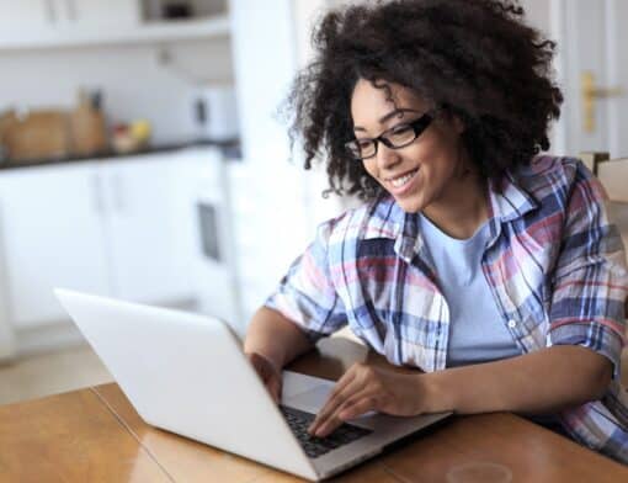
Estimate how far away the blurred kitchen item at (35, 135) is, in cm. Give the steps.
Edge pixels: (0, 135), (71, 135)
True span ~ 36.2 cm
Apparent span = 71 - 0 = 71 px
Focal length ~ 950 px
Depth = focal length * true span / apparent span = 950 * 36.2 / 71 = 484.4 cm
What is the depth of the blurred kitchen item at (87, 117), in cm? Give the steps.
Edge pixels: (82, 87), (91, 154)
True span ~ 35.1 cm
Apparent span = sqrt((91 - 82)**2 + (154 - 87)**2) = 68 px
Depth = focal length * true span / apparent span = 950 * 35.1 / 68 = 490.4 cm
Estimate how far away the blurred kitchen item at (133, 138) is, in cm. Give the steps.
Edge pixels: (111, 136), (151, 136)
True span ~ 20.7 cm
Apparent span = 151 - 111 = 40 px
Depth = focal length * true span / apparent span = 950 * 20.7 / 40 = 491.6 cm
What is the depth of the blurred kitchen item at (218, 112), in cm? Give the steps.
Edge pixels: (215, 85), (215, 139)
True span ~ 27.3 cm
Apparent span = 139 - 85 = 54 px
Depth = focal length * true span / apparent span = 950 * 27.3 / 54 = 480.3 cm
